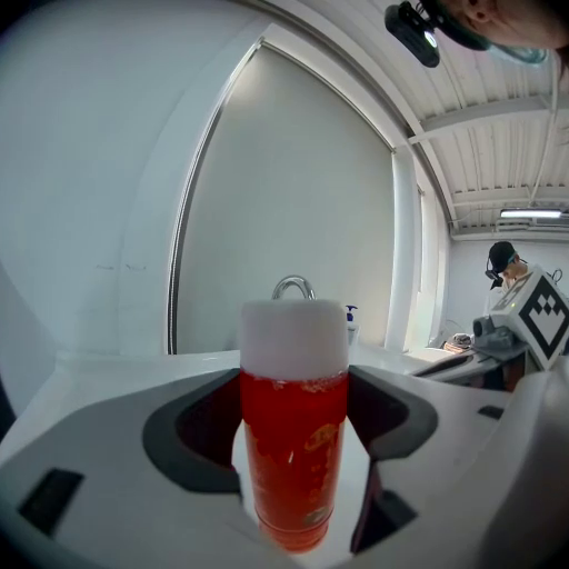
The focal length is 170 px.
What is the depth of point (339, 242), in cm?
87.3
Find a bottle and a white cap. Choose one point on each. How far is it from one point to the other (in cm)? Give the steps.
Bottle: at (353, 329), depth ≈ 56.1 cm
White cap: at (289, 340), depth ≈ 8.1 cm
Difference across the image ≈ 24.9 cm
Depth difference = 56.1 - 8.1 = 48.0 cm
Total distance = √(difference across the image² + depth difference²) = √(24.9² + 48.0²) = 54.1 cm
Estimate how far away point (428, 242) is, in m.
1.898
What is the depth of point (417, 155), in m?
1.405
